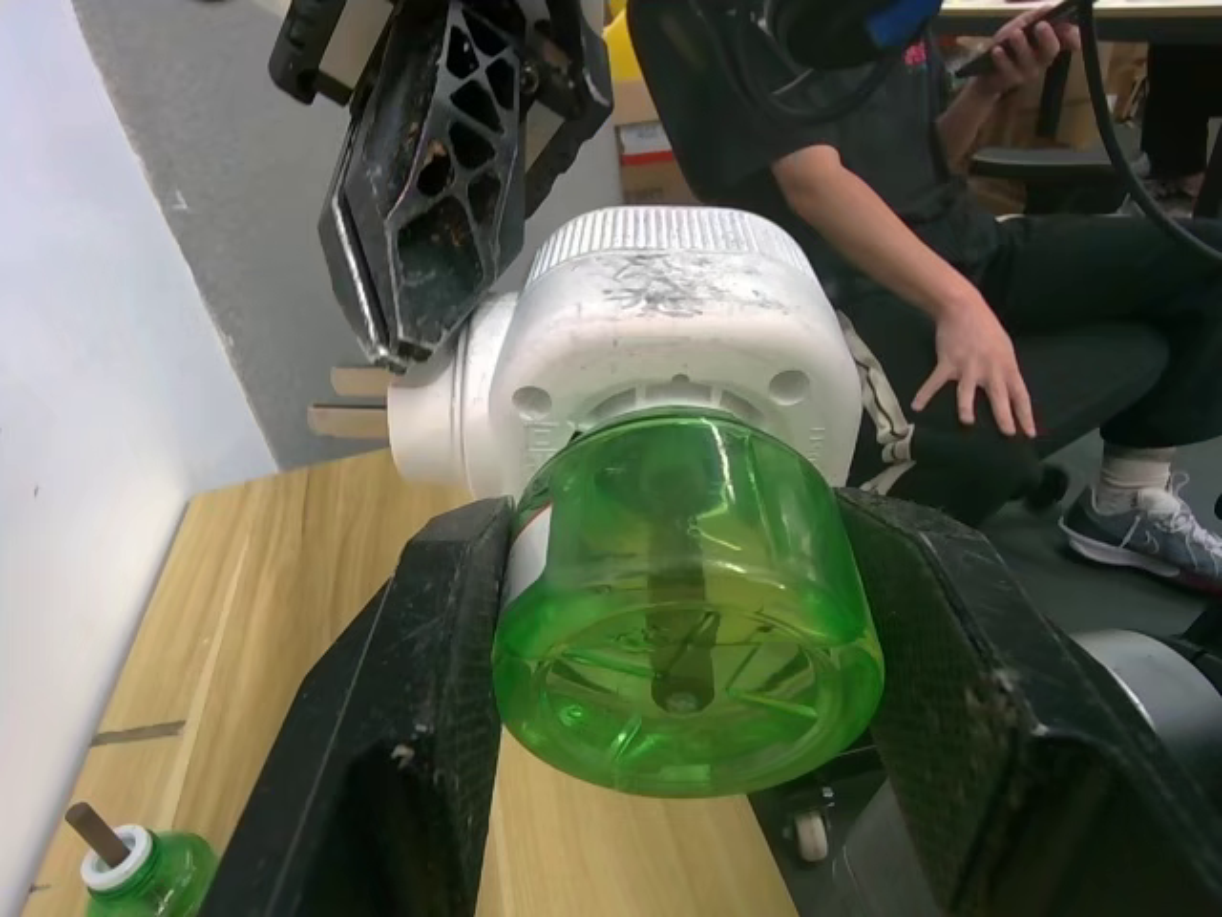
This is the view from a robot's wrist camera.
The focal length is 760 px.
Of two statements, 'the small white cap at (x=100, y=877) is left of the centre' and 'the small white cap at (x=100, y=877) is right of the centre', which is false, the second or the first?
1. the first
2. the second
-> 2.
If you walked around to the far side and faced the camera, would the small white cap at (x=100, y=877) be on your right or left relative to the green liquid bottle at (x=690, y=650)?
1. left
2. right
-> 2.
If y increases upward from the bottom of the image, is the y of the green liquid bottle at (x=690, y=650) minus the y of the small white cap at (x=100, y=877) negative or positive?
1. negative
2. positive
-> 2.
